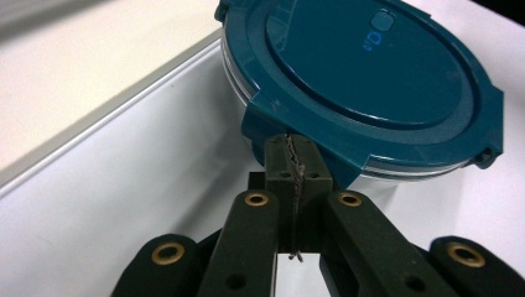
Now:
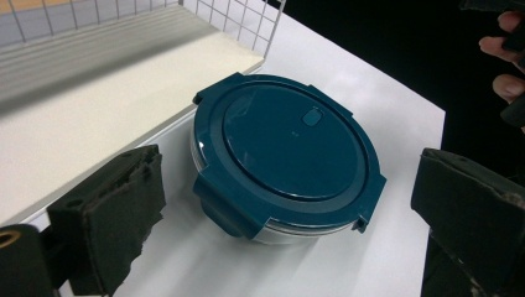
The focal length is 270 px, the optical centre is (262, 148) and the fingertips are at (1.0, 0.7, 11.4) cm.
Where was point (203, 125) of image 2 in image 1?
[241, 36]
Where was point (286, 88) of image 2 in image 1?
out of view
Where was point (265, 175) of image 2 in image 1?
[344, 97]
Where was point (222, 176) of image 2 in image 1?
[284, 103]
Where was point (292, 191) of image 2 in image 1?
[389, 116]
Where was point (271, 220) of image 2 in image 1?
[371, 160]
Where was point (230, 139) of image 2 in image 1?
[281, 52]
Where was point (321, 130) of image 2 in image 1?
[398, 35]
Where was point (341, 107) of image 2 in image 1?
[412, 7]
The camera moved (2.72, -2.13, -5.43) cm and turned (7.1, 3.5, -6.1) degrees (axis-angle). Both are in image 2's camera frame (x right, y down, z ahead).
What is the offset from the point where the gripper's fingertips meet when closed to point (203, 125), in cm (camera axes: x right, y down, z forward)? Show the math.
In image 1: (241, 36)
Lens distortion: small
Without the rotation = (241, 36) rotated by (-7.1, -3.5, 6.1) degrees = (235, 71)
Shift in y = 71 - 125 = -54 px
Pixels from centre = 71 - 148 = -77 px
Depth = (focal length * move down - pixels from centre * move ahead) / shift = (270 * (-2.13) - (-77) * (-5.43)) / (-54) = (-575.1 - 418.11) / (-54) = -993.21 / (-54) = 18.4 cm
Right of the camera = (x - centre x) * depth / focal length = (203 - 262) * 18.4 / 270 = -4.0 cm
Down from the camera = (y - centre y) * depth / focal length = (125 - 148) * 18.4 / 270 = -1.6 cm
Offset = (right, down, depth) - fingertips = (-4.0, -1.6, 18.4) - (1.0, 0.7, 11.4) = (-5.0, -2.3, 7.0) cm
Is that point where the fingertips would close? no
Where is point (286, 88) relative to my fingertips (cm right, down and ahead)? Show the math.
In image 1: out of view, so can't triangulate
Estimated depth: about 24.0 cm
Right of the camera = (x - centre x) * depth / focal length = (286 - 262) * 24.0 / 270 = 2.1 cm
Down from the camera = (y - centre y) * depth / focal length = (88 - 148) * 24.0 / 270 = -5.3 cm
Offset = (right, down, depth) - fingertips = (2.1, -5.3, 24.0) - (1.0, 0.7, 11.4) = (1.1, -6.0, 12.6) cm
Is that point where the fingertips would close? no
